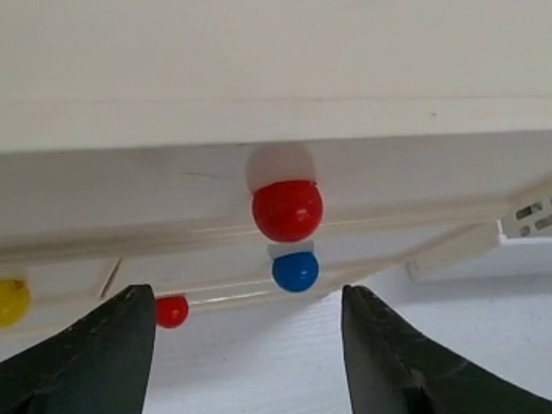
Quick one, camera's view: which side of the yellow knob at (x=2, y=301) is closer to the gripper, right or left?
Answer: right
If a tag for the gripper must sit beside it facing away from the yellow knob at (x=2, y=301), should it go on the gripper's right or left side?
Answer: right
